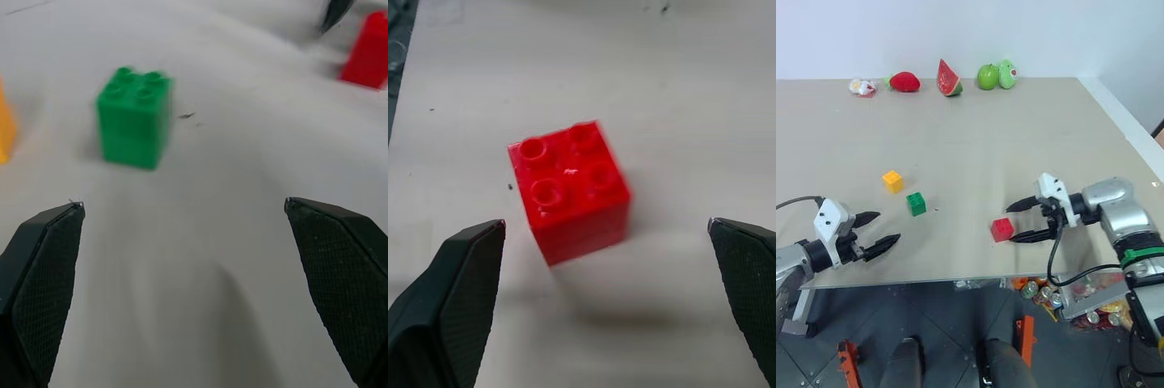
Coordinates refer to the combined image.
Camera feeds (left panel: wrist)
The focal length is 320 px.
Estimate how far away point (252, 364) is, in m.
0.105
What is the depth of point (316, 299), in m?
0.083
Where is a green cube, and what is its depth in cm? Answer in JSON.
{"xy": [134, 116], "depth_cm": 14.3}
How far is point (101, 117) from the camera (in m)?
0.147
